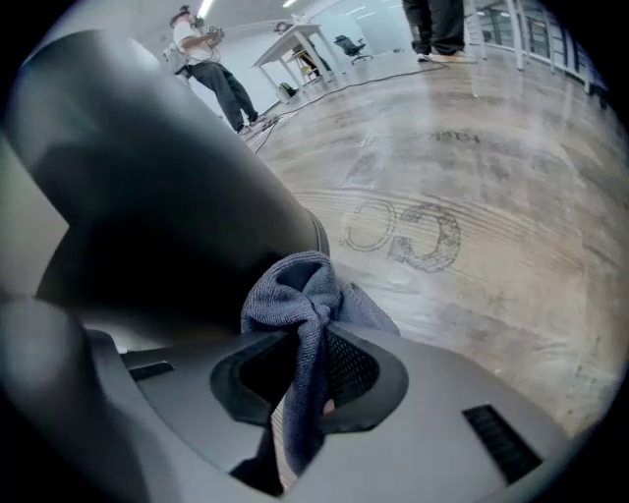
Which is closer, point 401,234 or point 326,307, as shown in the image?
point 326,307

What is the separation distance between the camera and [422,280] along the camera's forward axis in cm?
10.0

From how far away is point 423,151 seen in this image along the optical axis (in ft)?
0.477

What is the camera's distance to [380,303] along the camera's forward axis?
0.111 metres

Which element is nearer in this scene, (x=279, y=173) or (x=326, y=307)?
(x=326, y=307)

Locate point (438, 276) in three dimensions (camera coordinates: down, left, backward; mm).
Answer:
(20, -98, -94)

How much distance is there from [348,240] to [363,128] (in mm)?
257

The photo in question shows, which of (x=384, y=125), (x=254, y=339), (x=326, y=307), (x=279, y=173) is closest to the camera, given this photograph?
(x=254, y=339)

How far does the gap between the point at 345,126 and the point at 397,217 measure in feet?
0.971

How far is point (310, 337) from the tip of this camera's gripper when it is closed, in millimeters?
18

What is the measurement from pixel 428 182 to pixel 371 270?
0.116m

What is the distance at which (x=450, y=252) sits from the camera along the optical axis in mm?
95

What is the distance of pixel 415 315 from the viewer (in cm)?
9.3

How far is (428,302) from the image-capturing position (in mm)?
92

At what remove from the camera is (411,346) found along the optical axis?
56mm

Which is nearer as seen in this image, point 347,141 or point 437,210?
point 437,210

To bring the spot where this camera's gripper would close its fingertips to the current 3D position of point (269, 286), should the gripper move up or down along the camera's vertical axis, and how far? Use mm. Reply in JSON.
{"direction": "up", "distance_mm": 29}

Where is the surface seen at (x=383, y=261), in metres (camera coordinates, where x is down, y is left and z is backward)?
(0.010, -0.063, -0.123)

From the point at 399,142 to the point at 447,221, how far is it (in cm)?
15.0

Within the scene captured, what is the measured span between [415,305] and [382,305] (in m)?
0.025

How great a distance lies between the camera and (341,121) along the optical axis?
1.008 ft

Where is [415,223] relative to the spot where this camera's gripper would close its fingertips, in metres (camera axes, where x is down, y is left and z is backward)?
(-0.078, -0.102, -0.014)

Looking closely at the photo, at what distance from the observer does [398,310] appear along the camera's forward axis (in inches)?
3.97

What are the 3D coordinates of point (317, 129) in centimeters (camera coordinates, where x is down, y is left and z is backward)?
(-34.4, -1.6, -35.5)

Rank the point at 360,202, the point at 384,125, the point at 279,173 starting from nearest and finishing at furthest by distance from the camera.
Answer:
the point at 360,202 → the point at 384,125 → the point at 279,173

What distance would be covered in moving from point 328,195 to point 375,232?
91 mm

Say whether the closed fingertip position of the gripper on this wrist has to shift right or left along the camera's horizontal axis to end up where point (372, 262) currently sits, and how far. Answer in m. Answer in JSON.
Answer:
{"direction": "right", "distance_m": 0.061}
